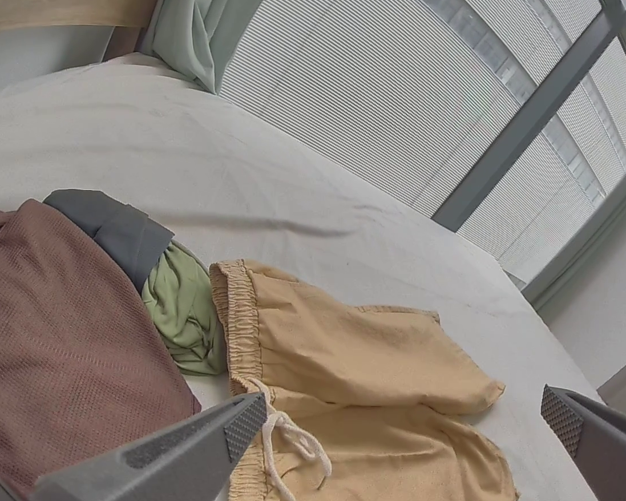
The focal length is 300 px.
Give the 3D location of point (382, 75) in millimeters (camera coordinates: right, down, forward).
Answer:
(244, -702, 1047)

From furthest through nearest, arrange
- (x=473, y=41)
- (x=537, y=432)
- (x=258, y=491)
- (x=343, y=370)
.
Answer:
(x=473, y=41), (x=537, y=432), (x=343, y=370), (x=258, y=491)

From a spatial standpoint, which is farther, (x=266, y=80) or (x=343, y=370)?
(x=266, y=80)

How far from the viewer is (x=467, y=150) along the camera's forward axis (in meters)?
1.27

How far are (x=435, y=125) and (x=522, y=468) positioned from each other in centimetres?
129.0

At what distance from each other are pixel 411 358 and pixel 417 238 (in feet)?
2.02

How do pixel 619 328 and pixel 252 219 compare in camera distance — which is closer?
pixel 252 219

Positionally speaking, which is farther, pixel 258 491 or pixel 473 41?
pixel 473 41

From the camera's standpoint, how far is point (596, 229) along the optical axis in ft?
4.33

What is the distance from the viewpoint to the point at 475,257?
1.24 metres

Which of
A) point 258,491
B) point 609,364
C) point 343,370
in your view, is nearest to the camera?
point 258,491

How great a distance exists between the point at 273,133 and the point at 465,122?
2.884 ft

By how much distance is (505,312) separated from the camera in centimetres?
86.7

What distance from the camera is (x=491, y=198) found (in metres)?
1.35

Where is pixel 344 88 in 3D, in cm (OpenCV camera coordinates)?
(9.9, -63.7, 107.0)

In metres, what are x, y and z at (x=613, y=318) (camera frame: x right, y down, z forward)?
(1.826, 0.452, 1.182)

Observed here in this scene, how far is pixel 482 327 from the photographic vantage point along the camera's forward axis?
0.68 m

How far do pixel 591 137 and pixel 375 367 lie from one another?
71.70 inches

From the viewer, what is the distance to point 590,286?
53.77 inches

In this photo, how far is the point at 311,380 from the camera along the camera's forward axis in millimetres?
274

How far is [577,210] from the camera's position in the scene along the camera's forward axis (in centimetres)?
139.7

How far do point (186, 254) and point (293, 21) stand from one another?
993 mm

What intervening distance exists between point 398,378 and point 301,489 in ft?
0.59
